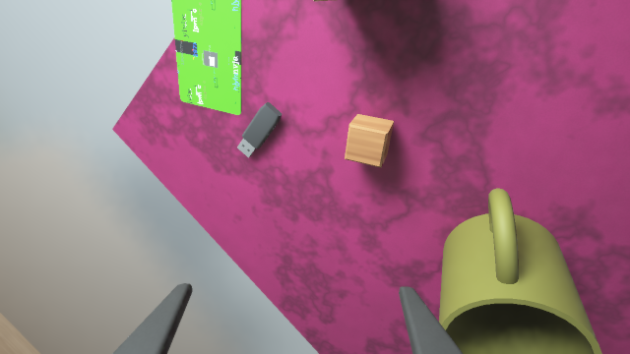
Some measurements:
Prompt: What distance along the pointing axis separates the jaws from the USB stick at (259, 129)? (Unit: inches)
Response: Around 5.6 inches to go.

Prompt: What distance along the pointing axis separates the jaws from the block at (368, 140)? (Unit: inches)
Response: Around 3.9 inches to go.

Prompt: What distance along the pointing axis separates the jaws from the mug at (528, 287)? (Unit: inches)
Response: Around 1.0 inches to go.

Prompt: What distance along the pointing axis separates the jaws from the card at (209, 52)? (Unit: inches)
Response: Around 6.4 inches to go.

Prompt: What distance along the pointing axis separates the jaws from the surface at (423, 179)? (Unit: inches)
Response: Around 4.3 inches to go.

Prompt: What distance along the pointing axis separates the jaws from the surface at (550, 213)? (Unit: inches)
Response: Around 3.3 inches to go.

